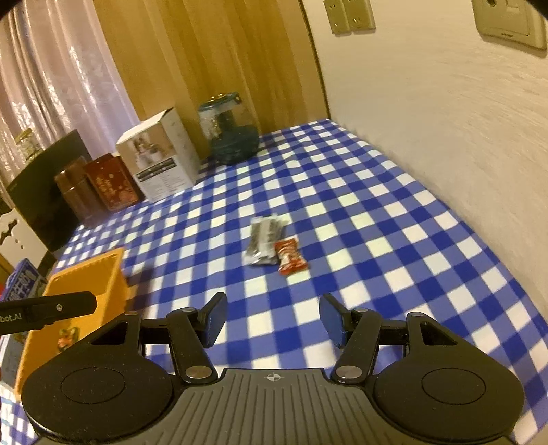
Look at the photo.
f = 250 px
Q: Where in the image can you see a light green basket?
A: not in the image
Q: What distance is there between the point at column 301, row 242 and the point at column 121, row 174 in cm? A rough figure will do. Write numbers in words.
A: fifty-one centimetres
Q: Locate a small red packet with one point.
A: column 290, row 261
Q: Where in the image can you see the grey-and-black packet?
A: column 264, row 241
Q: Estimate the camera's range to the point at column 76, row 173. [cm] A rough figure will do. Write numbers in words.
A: fifty-three centimetres
